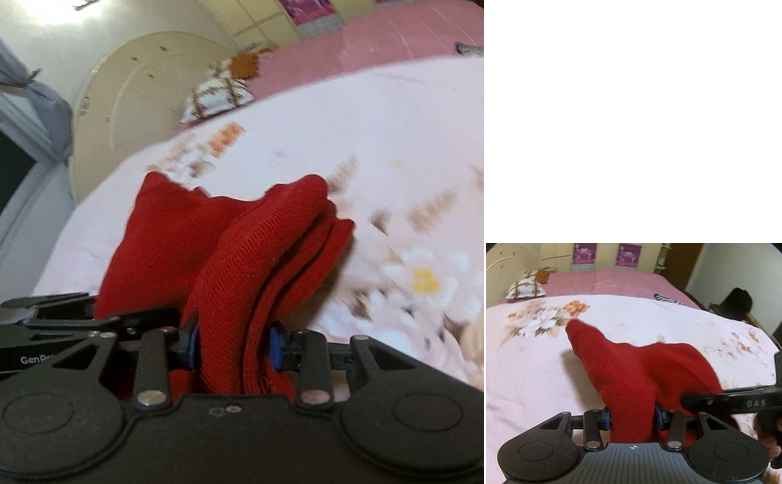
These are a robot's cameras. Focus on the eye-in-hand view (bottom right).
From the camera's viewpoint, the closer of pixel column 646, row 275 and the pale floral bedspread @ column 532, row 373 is the pale floral bedspread @ column 532, row 373.
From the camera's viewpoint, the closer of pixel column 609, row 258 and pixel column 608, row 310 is pixel column 608, row 310.
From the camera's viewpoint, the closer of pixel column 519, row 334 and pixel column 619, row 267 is pixel column 519, row 334.
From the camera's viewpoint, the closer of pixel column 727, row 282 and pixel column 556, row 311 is pixel column 556, row 311.
